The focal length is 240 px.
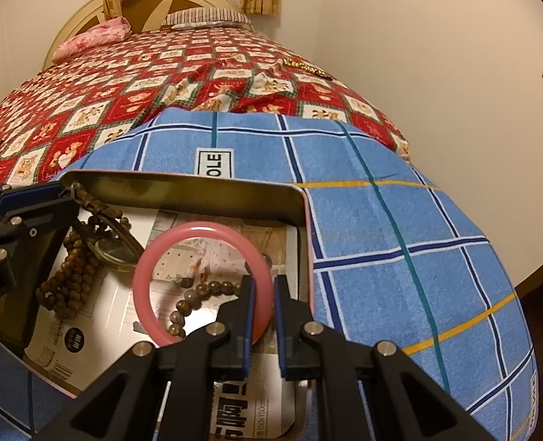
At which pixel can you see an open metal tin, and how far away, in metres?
(190, 190), 0.160 metres

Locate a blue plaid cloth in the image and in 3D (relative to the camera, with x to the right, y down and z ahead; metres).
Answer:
(403, 237), at (0.116, 0.015, 0.185)

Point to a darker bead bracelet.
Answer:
[206, 293]

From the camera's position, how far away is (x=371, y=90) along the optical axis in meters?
1.343

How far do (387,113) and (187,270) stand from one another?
1.545 metres

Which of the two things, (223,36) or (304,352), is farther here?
(223,36)

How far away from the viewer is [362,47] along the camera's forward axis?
1.261 metres

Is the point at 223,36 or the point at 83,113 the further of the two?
the point at 223,36

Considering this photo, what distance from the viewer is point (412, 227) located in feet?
0.627

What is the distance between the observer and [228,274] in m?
0.157

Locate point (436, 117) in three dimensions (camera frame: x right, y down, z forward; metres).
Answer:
(0.857, -0.527, 0.926)

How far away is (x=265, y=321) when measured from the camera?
116 mm

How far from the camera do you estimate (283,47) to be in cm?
87.5

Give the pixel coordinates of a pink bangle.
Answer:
(155,256)

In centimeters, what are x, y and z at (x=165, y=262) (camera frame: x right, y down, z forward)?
(-7.5, 3.0, 15.6)

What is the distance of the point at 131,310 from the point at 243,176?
0.480 feet

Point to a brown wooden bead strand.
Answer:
(69, 271)

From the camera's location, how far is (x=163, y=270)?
0.496 feet

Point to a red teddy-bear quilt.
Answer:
(121, 86)

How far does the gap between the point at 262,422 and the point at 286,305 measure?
7.4 centimetres

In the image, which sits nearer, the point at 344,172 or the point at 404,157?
the point at 344,172

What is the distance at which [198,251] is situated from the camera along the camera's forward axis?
0.164 m

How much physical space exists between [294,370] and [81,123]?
1.419ft
